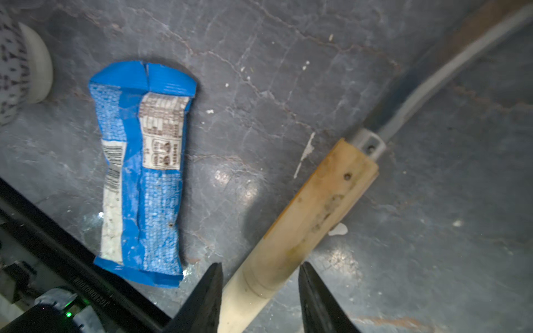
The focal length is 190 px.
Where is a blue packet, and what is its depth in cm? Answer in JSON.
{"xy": [143, 95], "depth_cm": 10.2}
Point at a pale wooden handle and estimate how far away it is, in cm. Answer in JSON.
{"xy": [345, 174], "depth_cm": 8.2}
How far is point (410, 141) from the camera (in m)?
0.090
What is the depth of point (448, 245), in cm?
9.5
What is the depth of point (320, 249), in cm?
11.1
